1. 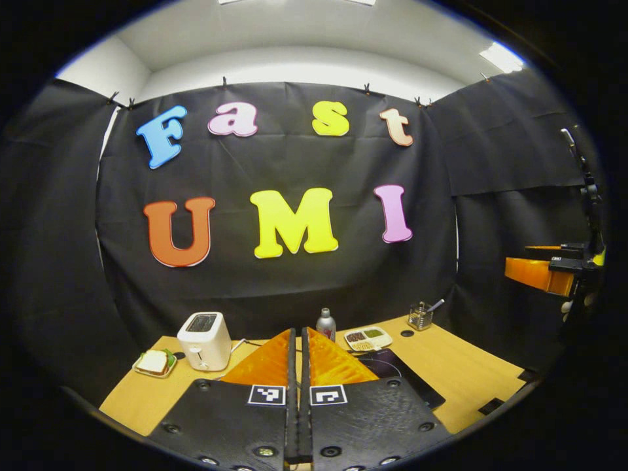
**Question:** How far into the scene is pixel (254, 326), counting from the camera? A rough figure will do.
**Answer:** Approximately 72cm

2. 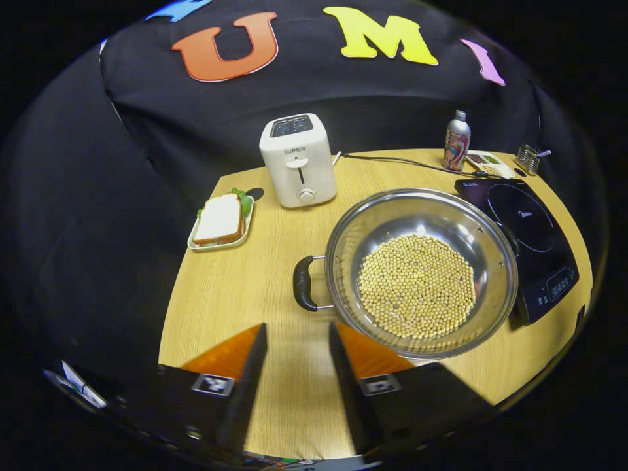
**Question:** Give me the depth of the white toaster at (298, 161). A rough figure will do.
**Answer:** Approximately 34cm

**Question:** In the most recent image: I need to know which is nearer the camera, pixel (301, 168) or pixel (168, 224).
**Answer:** Pixel (301, 168)

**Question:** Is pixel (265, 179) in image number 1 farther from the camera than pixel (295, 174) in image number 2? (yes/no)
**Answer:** Yes

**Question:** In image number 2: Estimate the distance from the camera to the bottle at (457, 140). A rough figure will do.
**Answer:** Approximately 37cm

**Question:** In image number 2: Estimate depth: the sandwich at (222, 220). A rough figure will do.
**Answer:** Approximately 38cm

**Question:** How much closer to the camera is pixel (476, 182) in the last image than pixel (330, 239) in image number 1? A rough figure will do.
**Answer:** 45cm

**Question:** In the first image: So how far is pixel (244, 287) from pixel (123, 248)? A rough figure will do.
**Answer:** Approximately 54cm

